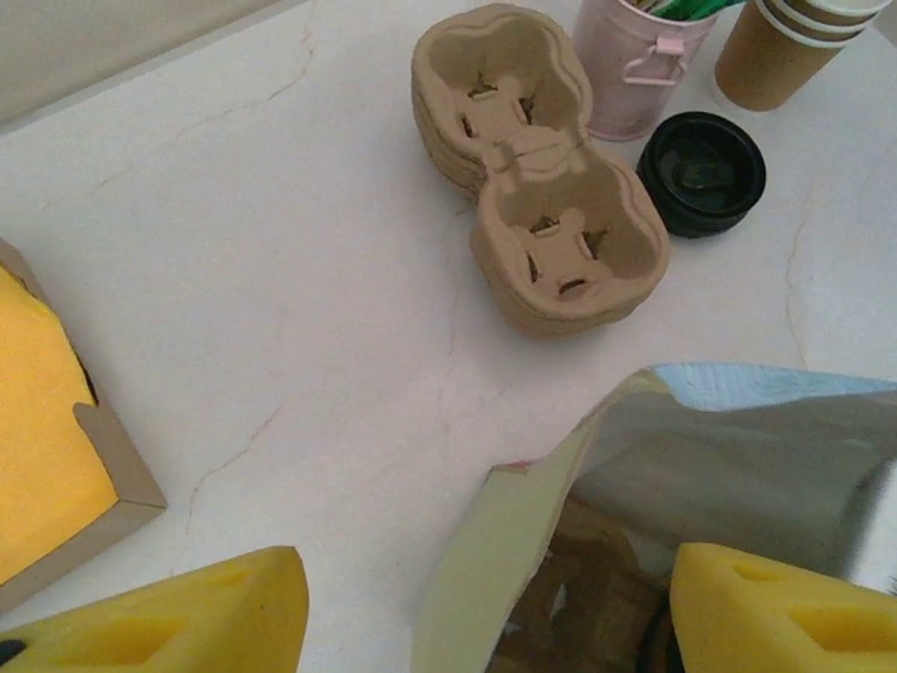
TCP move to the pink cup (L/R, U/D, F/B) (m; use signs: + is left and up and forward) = [-0.104, 0.082, 0.365]
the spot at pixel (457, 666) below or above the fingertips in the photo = below
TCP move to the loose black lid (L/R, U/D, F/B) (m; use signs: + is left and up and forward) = [-0.164, 0.007, 0.388]
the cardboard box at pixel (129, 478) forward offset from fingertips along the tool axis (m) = 0.190
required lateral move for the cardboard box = left
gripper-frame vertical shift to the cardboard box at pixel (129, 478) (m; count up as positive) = -0.127
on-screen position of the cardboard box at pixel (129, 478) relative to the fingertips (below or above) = above
